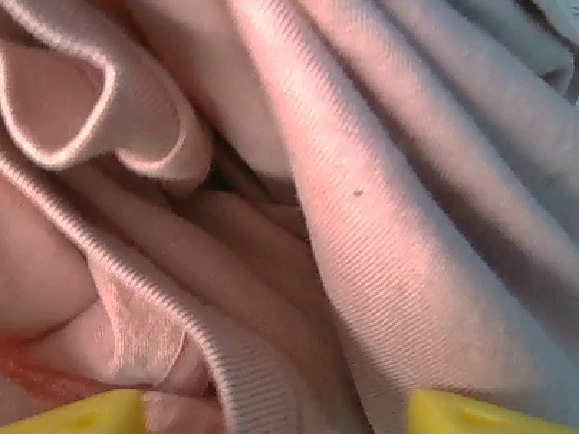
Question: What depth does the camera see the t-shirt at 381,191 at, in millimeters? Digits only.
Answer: 83

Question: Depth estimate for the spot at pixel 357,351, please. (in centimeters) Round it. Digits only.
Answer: 10

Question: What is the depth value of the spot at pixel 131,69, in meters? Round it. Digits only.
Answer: 0.09

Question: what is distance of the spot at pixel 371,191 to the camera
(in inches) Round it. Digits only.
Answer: 3

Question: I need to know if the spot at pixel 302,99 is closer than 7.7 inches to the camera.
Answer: yes

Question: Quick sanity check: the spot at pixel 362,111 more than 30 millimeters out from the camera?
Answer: yes

